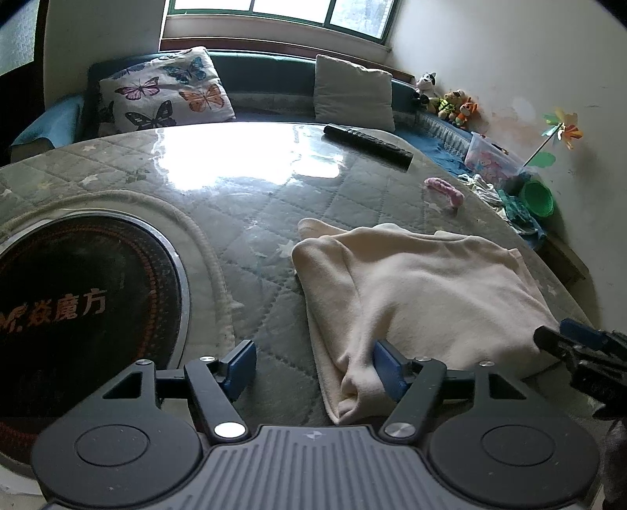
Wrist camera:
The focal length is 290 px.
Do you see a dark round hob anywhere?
yep
